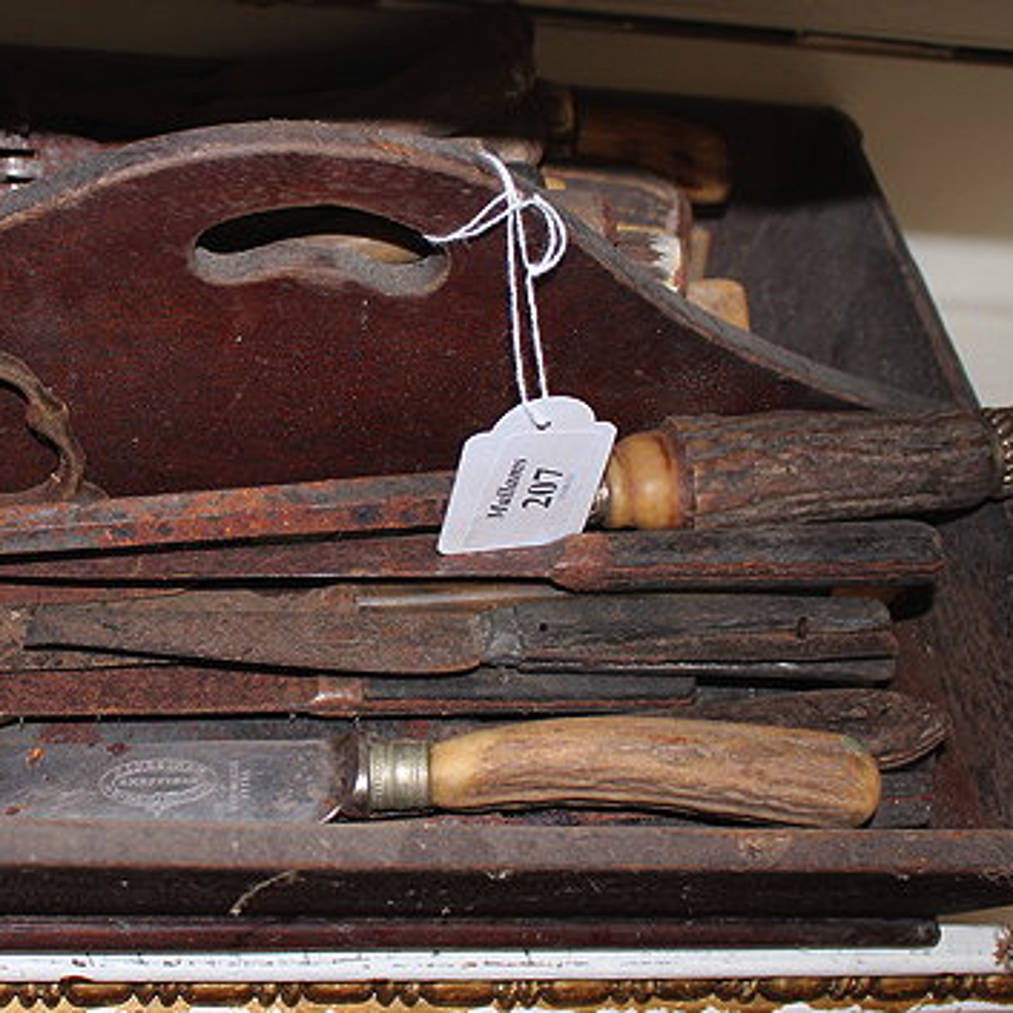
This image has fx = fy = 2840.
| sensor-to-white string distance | 676 millimeters |
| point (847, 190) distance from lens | 830 millimeters |
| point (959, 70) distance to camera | 829 millimeters |
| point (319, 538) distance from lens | 729 millimeters |
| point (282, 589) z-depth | 746 millimeters |
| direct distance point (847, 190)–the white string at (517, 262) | 193 millimeters |
